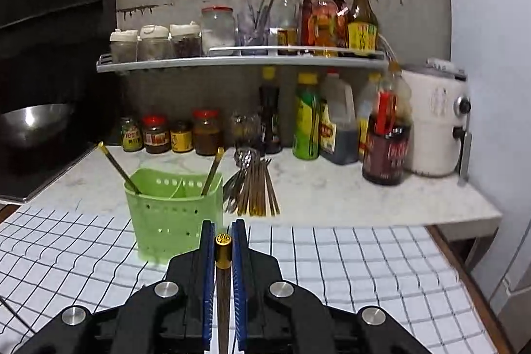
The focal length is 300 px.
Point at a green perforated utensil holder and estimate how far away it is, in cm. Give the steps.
Position in the image: (170, 211)
Endpoints: (130, 215), (222, 214)
Apparent size = sqrt((222 - 130)**2 + (215 - 214)**2) = 92 px
True size ~ 14.1 cm
Distance = focal length * true size / apparent size = 300 * 14.1 / 92 = 46.0 cm
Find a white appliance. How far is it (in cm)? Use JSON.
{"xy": [440, 93], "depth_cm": 59.1}
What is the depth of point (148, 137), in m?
0.909
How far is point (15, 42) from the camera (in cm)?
86.9
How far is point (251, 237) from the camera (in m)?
0.524
